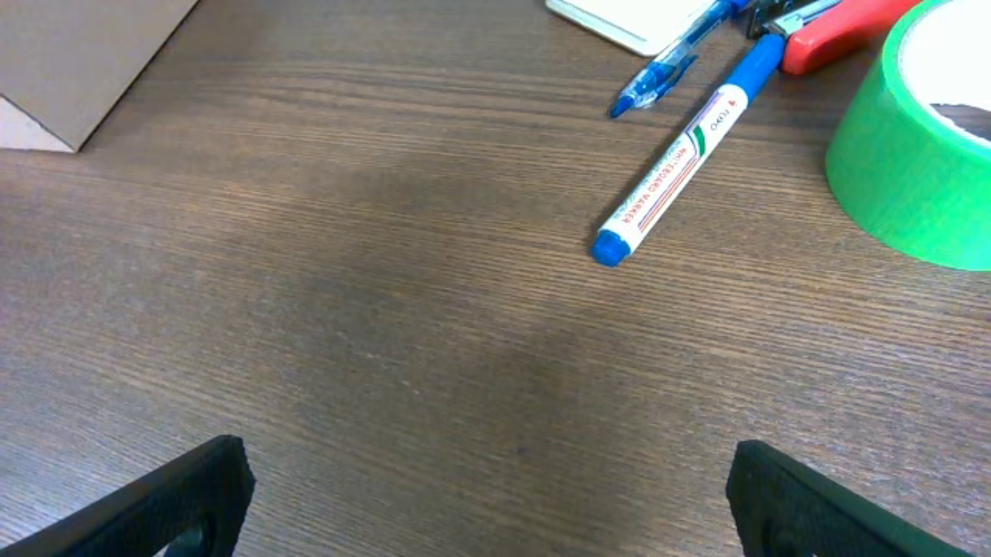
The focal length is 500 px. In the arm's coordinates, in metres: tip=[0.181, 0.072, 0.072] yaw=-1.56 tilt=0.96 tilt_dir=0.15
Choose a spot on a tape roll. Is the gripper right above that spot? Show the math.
Tape roll: pixel (906, 161)
Spot straight below the gripper: (539, 504)
Offset right in the image ≈ 0.129 m
Offset up in the image ≈ 0.099 m
Image right, in the arm's axes = (cos(yaw), sin(yaw)) = (cos(-1.56), sin(-1.56)) = (0.011, -1.000)
Image up, in the arm's axes = (-sin(yaw), cos(yaw)) = (1.000, 0.011)
Move = offset right × image right + offset up × image up = 0.129 × (0.011, -1.000) + 0.099 × (1.000, 0.011) = (0.100, -0.128) m
Goal = tip + move = (0.181, 0.072) + (0.100, -0.128) = (0.281, -0.056) m
Distance to move = √(0.100² + (-0.128)²) = 0.162 m
Lined up (within 0.02 m)? 0.162 ≥ 0.02, so no
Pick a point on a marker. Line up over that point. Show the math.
Marker: pixel (624, 231)
Spot straight below the gripper: (539, 504)
Offset right in the image ≈ 0.039 m
Offset up in the image ≈ 0.096 m
Image right, in the arm's axes = (cos(yaw), sin(yaw)) = (cos(-1.56), sin(-1.56)) = (0.011, -1.000)
Image up, in the arm's axes = (-sin(yaw), cos(yaw)) = (1.000, 0.011)
Move = offset right × image right + offset up × image up = 0.039 × (0.011, -1.000) + 0.096 × (1.000, 0.011) = (0.096, -0.038) m
Goal = tip + move = (0.181, 0.072) + (0.096, -0.038) = (0.277, 0.034) m
Distance to move = √(0.096² + (-0.038)²) = 0.103 m
Already lined up (within 0.02 m)? 0.103 ≥ 0.02, so no
